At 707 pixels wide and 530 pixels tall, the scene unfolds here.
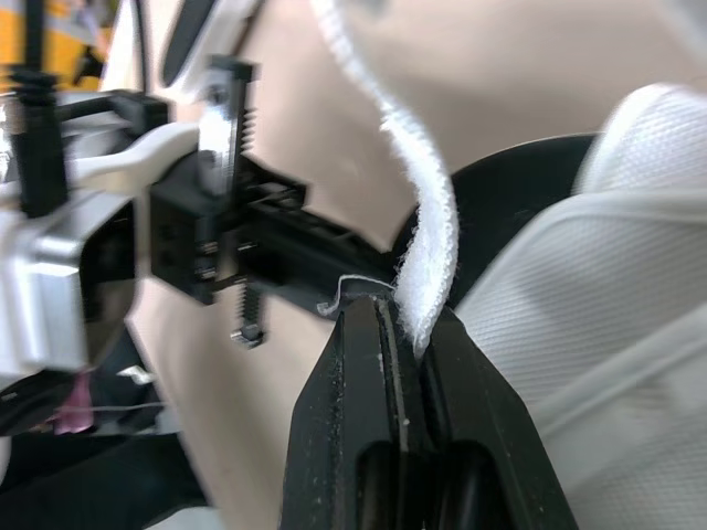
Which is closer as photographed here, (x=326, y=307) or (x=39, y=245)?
(x=39, y=245)

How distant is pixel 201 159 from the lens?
0.152m

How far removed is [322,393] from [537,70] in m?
0.140

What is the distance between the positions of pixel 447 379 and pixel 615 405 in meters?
0.047

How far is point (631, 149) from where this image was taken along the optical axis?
10.3 cm

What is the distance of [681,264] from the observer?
0.289 feet

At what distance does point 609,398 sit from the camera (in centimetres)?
8.9

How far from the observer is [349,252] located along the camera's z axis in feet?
0.469

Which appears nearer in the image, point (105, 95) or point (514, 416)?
point (514, 416)

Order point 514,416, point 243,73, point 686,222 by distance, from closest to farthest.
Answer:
point 514,416
point 686,222
point 243,73

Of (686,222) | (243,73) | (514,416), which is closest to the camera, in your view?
(514,416)

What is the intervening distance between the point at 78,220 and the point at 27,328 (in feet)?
0.100

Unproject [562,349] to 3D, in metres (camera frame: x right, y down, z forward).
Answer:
(0.049, 0.019, 0.100)

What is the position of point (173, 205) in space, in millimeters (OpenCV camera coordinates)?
(-60, -20, 144)

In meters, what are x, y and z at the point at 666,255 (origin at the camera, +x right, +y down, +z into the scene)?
(0.066, -0.002, 0.090)

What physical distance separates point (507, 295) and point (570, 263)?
0.018 metres

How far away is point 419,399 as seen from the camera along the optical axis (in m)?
0.064

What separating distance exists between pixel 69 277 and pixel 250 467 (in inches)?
6.45

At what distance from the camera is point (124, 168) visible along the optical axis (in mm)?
144

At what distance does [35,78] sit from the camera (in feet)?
0.323

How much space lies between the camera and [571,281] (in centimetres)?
10.3

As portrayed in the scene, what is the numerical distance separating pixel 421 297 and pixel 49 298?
0.093 meters

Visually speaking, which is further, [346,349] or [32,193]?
[32,193]
